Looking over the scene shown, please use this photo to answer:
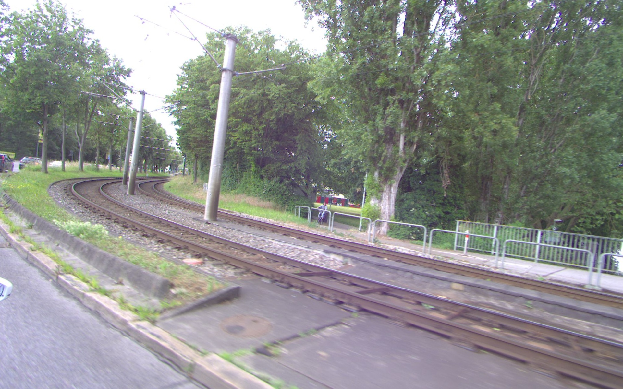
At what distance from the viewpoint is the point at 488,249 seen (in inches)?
503

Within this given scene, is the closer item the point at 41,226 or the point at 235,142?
the point at 41,226

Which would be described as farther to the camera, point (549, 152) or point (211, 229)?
point (549, 152)

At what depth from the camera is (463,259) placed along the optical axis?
10.9m

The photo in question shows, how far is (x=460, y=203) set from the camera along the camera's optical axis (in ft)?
60.3

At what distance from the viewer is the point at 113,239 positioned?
6.11 m

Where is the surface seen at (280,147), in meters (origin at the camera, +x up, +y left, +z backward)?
(5.12, 3.11, -30.31)

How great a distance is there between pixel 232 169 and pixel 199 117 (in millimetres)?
5387

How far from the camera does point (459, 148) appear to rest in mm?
15598

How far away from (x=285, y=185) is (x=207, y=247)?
20.2 metres

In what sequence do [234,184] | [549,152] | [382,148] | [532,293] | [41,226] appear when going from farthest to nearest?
1. [234,184]
2. [549,152]
3. [382,148]
4. [41,226]
5. [532,293]

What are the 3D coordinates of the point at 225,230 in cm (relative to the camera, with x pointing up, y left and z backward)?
(-85, 285, -1047)

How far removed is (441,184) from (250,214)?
10.7 metres

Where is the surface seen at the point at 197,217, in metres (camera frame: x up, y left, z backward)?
(-0.52, 4.32, -12.01)

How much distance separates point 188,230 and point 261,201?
16411 millimetres

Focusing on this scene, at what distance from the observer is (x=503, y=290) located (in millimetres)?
5737

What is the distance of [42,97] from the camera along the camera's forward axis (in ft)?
71.5

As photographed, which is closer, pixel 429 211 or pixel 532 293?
pixel 532 293

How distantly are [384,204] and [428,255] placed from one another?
509 cm

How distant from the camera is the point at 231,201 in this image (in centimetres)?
2183

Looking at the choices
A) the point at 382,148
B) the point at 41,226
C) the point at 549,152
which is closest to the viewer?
the point at 41,226

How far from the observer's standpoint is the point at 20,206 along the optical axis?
8.53 meters

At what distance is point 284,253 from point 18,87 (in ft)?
88.6
